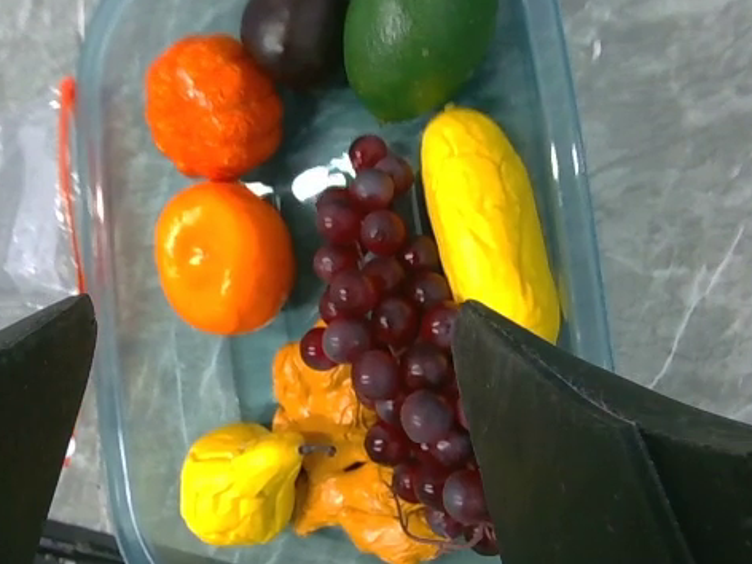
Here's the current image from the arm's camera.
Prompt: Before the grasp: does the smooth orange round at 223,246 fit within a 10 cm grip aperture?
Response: Yes

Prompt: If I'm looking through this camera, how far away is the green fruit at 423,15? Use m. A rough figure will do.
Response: Maybe 0.26 m.

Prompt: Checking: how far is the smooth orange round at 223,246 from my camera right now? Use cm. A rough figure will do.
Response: 32 cm.

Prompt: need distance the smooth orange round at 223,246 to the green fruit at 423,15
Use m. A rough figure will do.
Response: roughly 0.14 m

